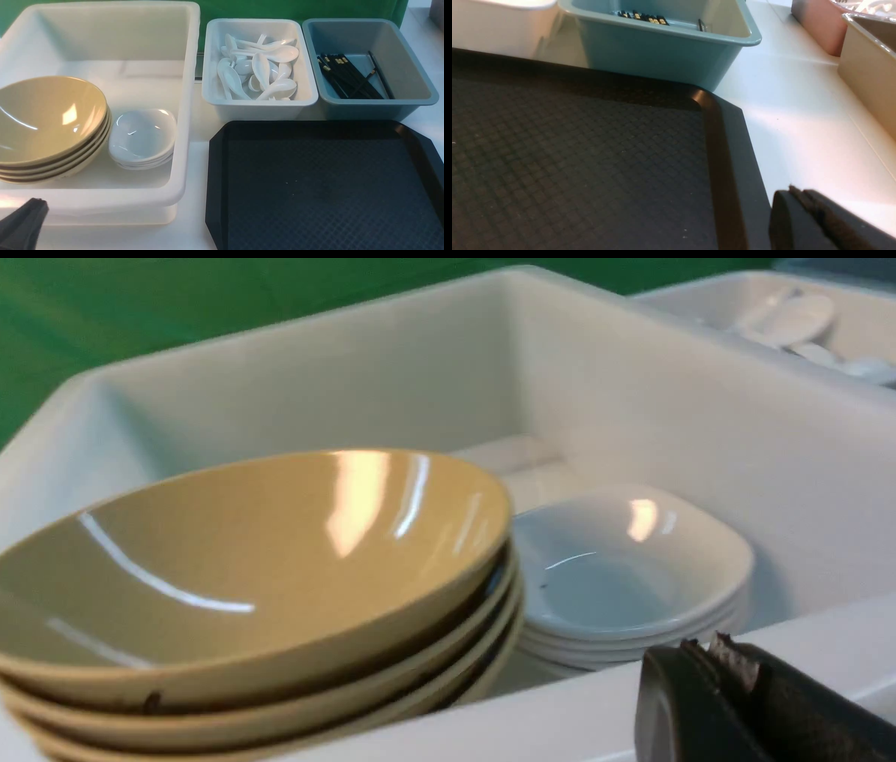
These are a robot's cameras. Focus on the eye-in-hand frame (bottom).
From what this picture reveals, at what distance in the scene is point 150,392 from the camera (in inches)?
21.21

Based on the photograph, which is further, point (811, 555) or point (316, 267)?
point (316, 267)

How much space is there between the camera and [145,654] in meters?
0.296

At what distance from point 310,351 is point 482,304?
0.151m

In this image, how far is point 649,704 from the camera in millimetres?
111

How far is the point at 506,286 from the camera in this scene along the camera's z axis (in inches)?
23.03

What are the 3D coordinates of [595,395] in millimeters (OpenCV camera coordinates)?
(107, -83, 493)

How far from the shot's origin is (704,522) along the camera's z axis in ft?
1.185

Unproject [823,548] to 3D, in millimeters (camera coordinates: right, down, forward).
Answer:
(167, 17, 303)

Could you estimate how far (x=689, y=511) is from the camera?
0.370m

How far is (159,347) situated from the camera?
0.597 meters

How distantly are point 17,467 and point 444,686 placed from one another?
0.907 feet

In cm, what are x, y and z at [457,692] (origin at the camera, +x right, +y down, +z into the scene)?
(0.4, 6.4, 23.7)

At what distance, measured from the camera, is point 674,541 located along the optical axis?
0.368 m

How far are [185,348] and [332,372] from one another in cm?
11.7

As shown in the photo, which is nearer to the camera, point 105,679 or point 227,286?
point 105,679

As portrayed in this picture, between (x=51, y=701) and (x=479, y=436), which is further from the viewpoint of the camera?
(x=479, y=436)

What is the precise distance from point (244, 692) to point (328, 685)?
2.4 cm

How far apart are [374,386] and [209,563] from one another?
28.3 centimetres

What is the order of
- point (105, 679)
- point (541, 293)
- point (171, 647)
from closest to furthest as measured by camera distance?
1. point (105, 679)
2. point (171, 647)
3. point (541, 293)

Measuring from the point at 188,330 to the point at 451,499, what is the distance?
0.394 meters

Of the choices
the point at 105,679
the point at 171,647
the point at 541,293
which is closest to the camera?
the point at 105,679

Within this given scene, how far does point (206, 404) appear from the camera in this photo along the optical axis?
0.553 meters
